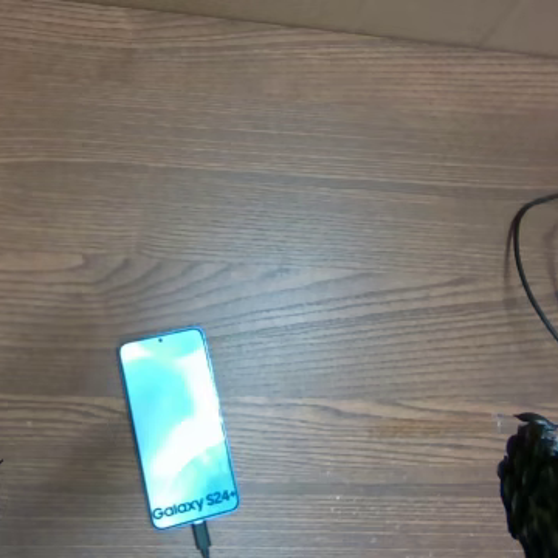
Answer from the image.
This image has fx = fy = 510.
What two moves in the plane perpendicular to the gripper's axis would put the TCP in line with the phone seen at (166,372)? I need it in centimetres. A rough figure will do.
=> It's 6 centimetres to the left and 19 centimetres down in the gripper's frame.
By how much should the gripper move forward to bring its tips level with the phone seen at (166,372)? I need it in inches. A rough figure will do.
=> The phone seen at (166,372): 11 inches.
